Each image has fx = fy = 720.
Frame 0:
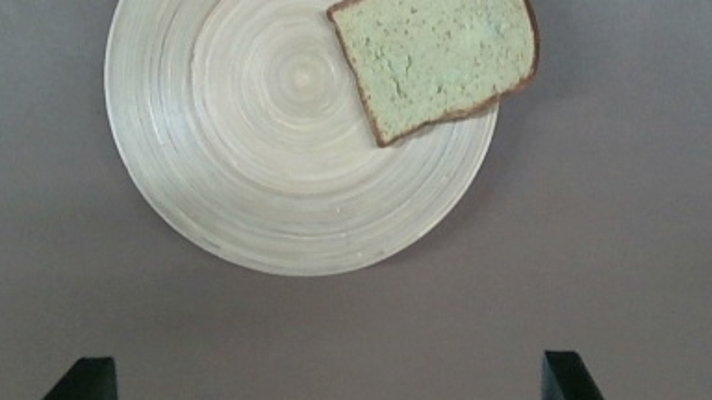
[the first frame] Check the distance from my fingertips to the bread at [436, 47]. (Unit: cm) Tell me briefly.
I'd put it at 37.7cm.
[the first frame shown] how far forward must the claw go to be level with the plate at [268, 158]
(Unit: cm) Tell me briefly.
That'd be 41.1cm.
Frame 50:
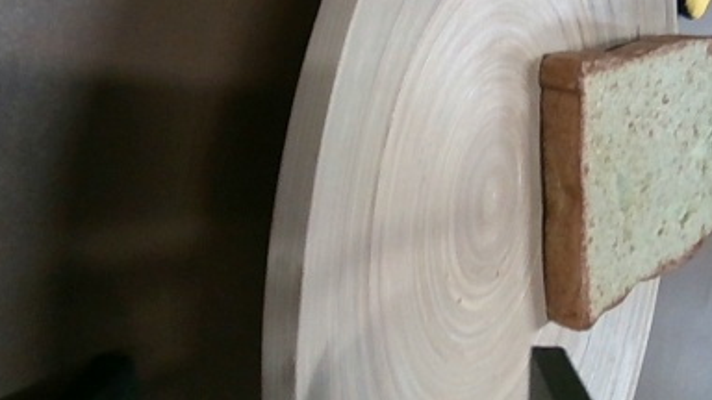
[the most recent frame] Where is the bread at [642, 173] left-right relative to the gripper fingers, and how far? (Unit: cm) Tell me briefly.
Roughly 12.6cm right.
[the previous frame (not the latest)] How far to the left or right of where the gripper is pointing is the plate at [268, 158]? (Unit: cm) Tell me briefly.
Approximately 7.9cm left.
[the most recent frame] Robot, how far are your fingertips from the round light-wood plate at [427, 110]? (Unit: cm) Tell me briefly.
Approximately 7.8cm.
